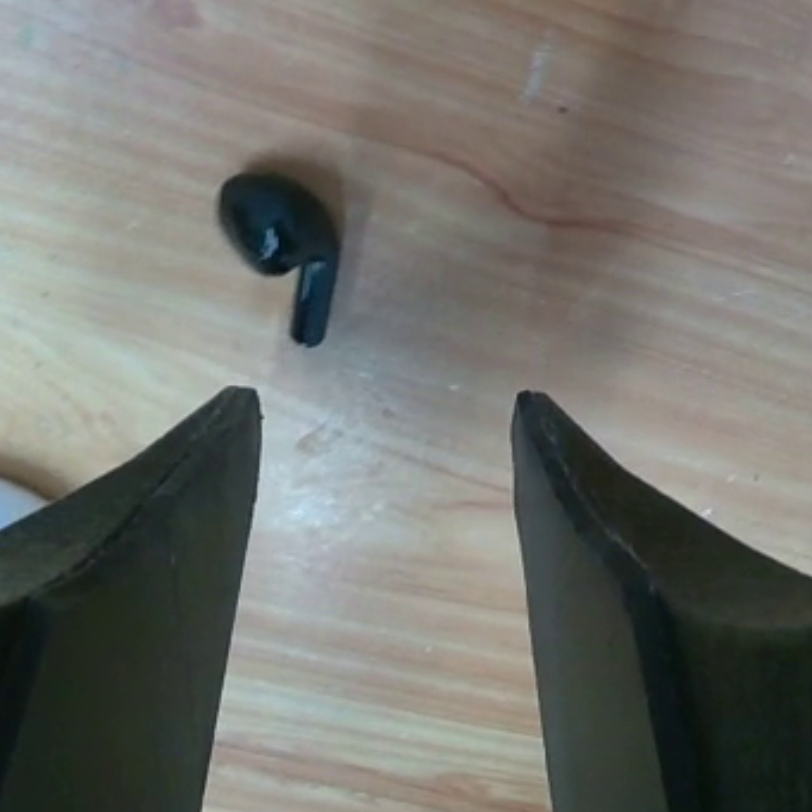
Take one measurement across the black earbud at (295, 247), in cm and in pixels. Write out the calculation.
Actual size ≈ 1.3 cm
Opposite edges: (260, 270), (332, 223)
Size in the image = sqrt((332 - 260)^2 + (270 - 223)^2) = 86 px
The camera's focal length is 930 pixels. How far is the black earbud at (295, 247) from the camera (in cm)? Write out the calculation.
Distance from the camera = focal length * actual size / size in the image = 930 * 1.3 / 86 = 14.1 cm
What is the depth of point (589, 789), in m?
0.087
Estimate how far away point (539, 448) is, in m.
0.121
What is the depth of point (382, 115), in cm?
13.3
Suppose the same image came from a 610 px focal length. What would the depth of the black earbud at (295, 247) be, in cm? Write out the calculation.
Distance from the camera = focal length * actual size / size in the image = 610 * 1.3 / 86 = 9.2 cm
